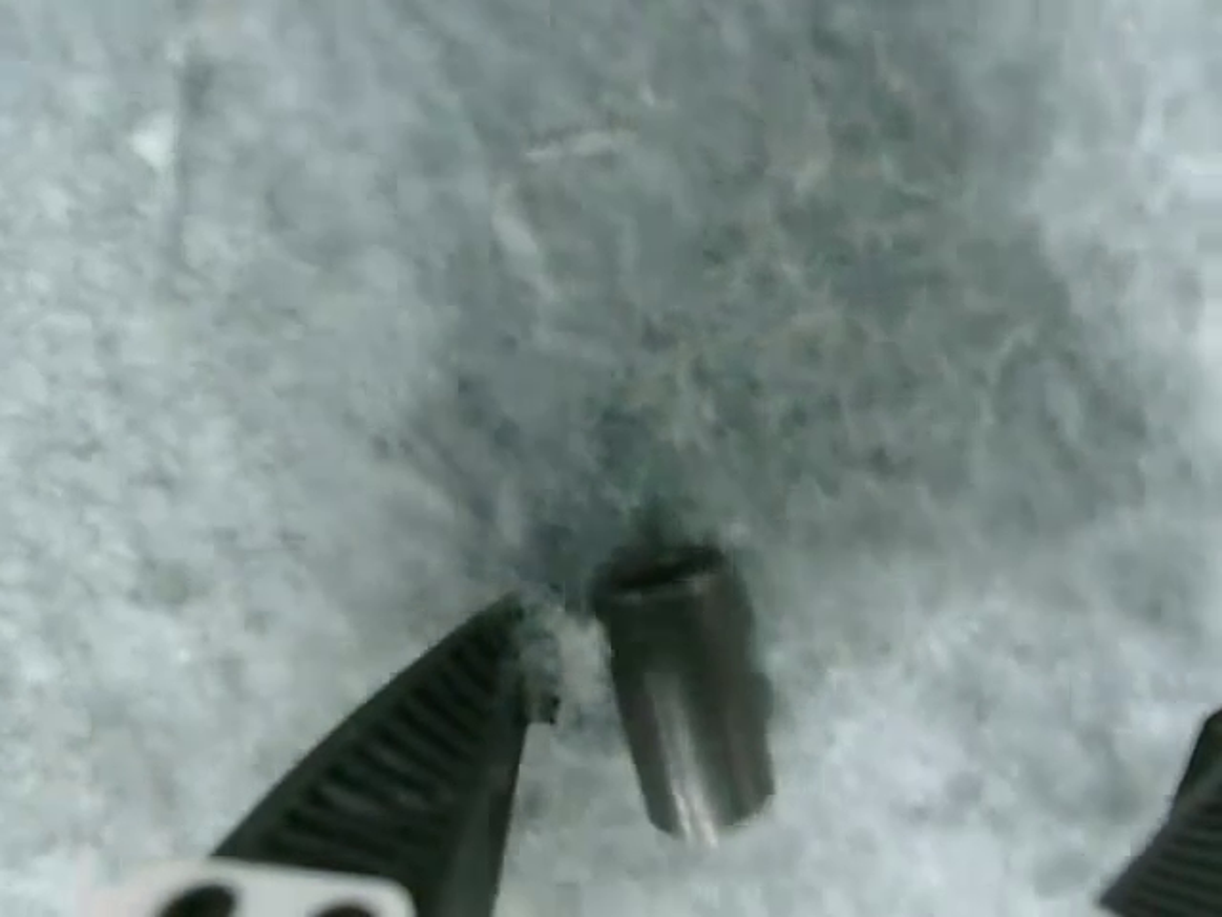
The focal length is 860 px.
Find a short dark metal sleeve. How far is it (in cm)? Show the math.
Pixel: (686, 690)
Endpoints: (657, 550), (725, 827)
Size in the image = sqrt((725 - 657)^2 + (827 - 550)^2) = 285 px
Real size ≈ 4.1 cm
Distance = focal length * real size / size in the image = 860 * 4.1 / 285 = 12.4 cm
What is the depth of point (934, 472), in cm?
12.4
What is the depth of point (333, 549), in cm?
12.2
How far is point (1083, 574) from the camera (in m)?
0.129
